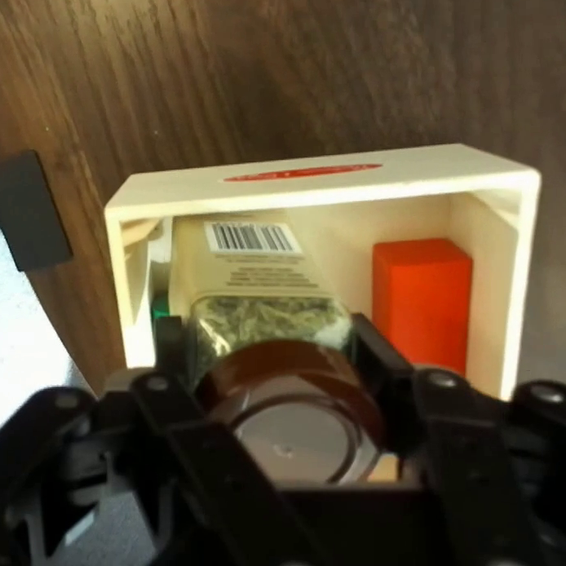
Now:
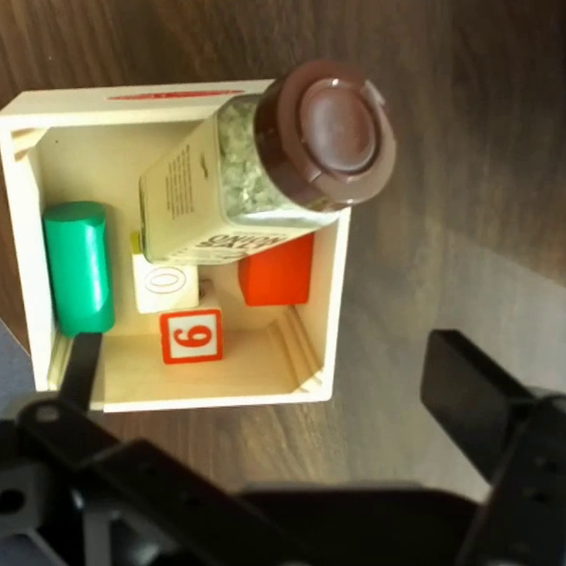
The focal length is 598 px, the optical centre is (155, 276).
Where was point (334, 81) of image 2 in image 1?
moved
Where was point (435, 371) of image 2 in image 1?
on the gripper
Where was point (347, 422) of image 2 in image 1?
hidden
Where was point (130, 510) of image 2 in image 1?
on the gripper
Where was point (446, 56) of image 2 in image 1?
out of view
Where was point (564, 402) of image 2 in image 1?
on the gripper
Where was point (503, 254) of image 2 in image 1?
out of view
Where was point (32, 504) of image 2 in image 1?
on the gripper
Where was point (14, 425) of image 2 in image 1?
on the gripper
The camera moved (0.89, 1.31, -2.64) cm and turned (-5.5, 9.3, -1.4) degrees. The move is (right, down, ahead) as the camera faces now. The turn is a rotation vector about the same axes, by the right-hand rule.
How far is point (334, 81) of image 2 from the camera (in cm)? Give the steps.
Same point in image 1: it moved, so can't triangulate
Depth: about 15.9 cm
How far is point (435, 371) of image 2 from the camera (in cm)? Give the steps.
Same point in image 1: it moves with the camera, so can't triangulate
Depth: about 15.4 cm
